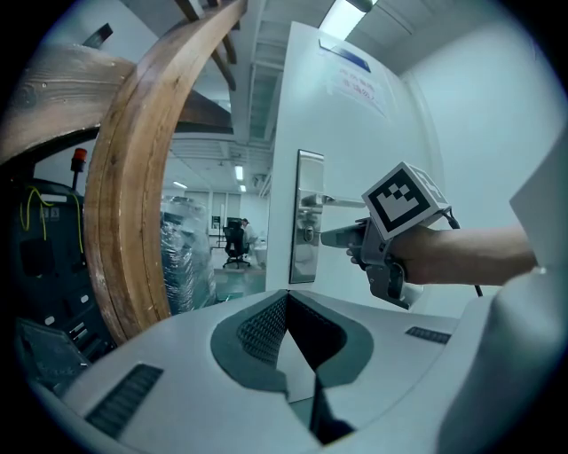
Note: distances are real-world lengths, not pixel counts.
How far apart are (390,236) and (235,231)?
2.965 m

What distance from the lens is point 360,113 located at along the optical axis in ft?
1.119

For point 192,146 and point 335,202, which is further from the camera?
point 192,146

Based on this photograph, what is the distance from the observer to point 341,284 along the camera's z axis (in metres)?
0.348

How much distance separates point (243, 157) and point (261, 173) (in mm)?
617

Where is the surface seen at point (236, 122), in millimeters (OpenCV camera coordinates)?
(-703, -1490, 1584)

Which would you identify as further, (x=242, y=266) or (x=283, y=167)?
(x=242, y=266)

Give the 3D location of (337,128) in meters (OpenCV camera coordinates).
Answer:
(0.150, -0.283, 0.321)

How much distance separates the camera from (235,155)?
8.748 ft

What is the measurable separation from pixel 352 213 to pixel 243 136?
2.373 m

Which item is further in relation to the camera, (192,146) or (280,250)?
(192,146)

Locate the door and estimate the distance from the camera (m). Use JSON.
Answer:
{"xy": [355, 134], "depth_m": 0.338}

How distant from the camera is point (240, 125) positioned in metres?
1.661

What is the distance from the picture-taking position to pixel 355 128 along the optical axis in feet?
1.107

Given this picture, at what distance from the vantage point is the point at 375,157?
36.3 centimetres

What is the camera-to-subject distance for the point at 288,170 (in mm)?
296

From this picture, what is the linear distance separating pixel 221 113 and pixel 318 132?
1.375 meters

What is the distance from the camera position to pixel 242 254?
2.987 m
